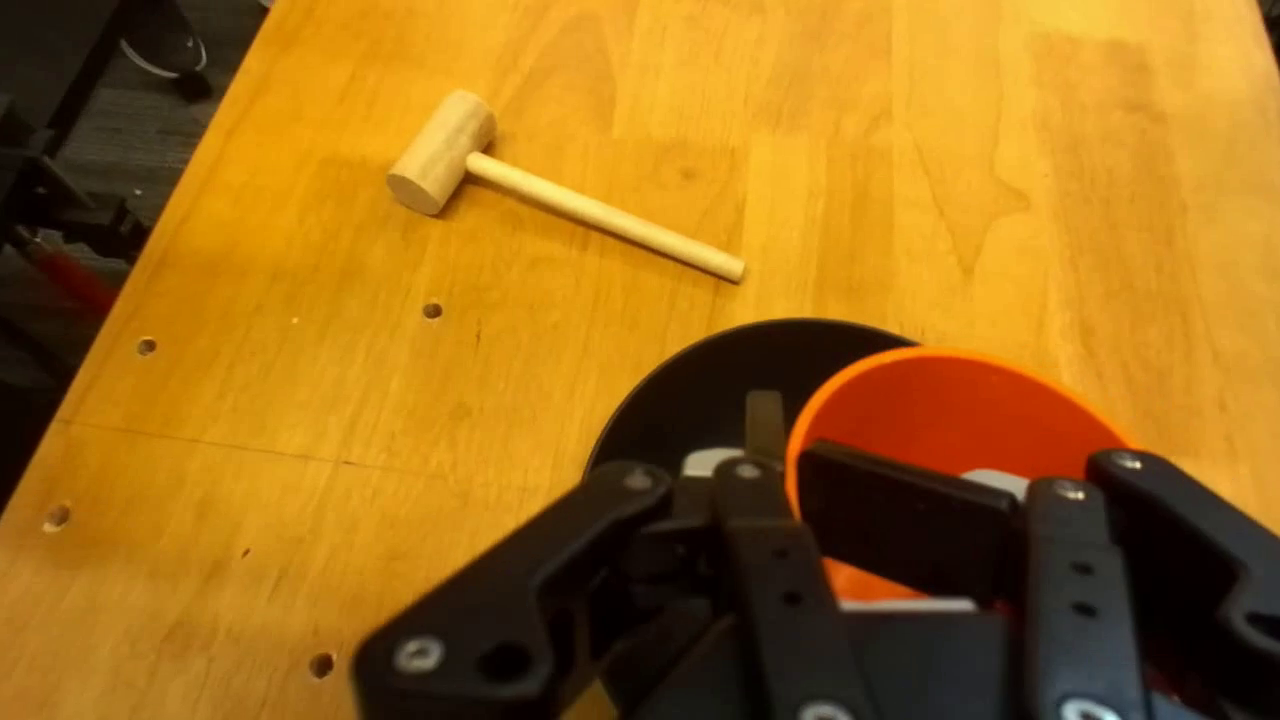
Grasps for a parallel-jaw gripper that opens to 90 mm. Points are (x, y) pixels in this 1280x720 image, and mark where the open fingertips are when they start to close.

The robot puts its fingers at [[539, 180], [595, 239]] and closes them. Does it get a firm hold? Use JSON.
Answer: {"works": false, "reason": "slips"}

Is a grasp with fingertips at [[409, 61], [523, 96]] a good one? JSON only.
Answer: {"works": false, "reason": "misses"}

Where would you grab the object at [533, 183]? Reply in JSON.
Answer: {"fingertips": [[564, 237], [592, 190]]}

